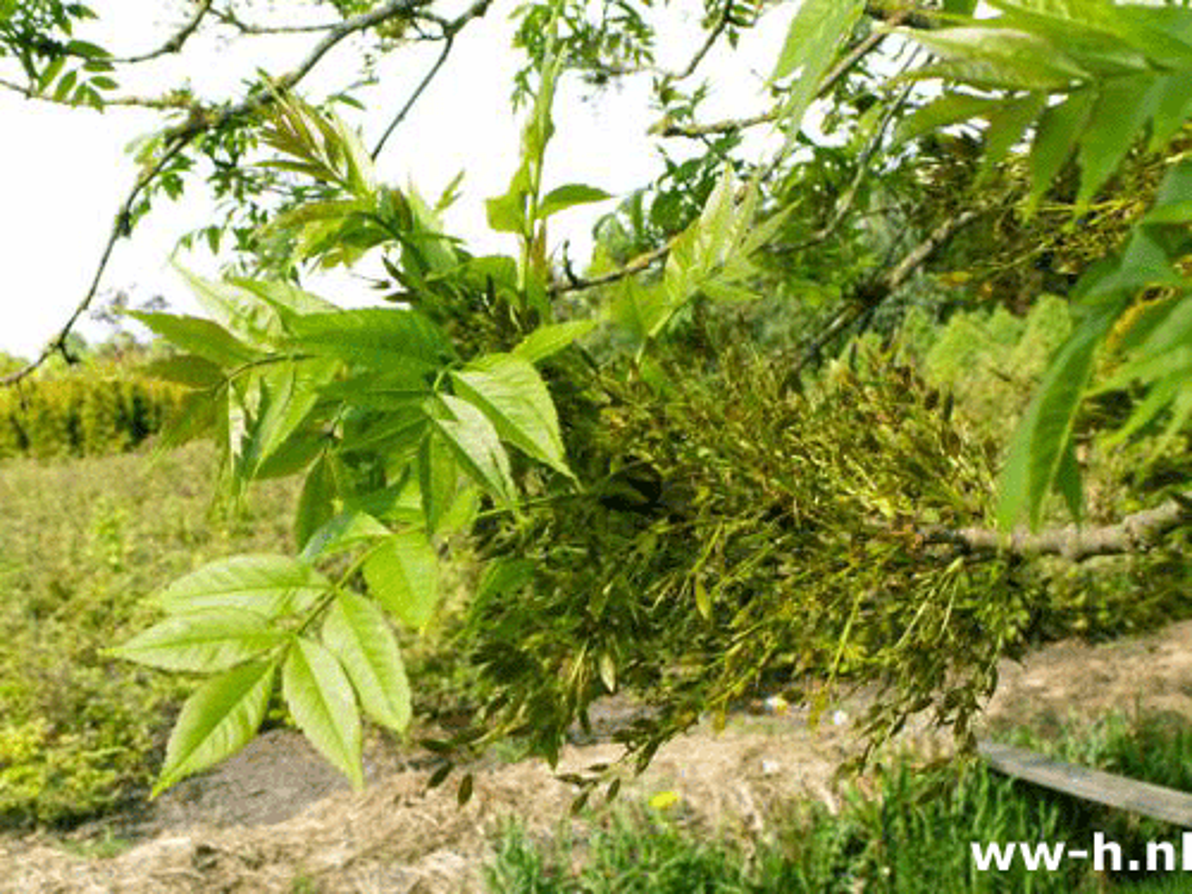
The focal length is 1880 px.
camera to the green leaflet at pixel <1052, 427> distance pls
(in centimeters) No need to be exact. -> Somewhere near 62 centimetres.
